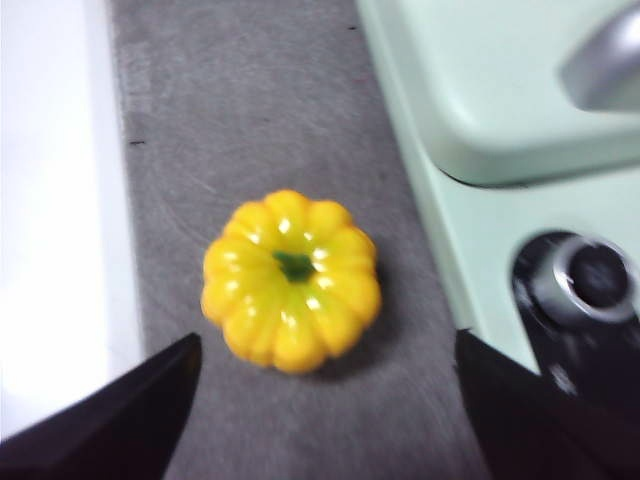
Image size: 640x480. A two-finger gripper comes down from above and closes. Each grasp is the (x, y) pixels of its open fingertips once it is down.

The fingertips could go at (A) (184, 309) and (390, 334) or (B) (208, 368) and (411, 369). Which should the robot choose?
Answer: A

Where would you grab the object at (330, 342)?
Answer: [[188, 296], [389, 277]]

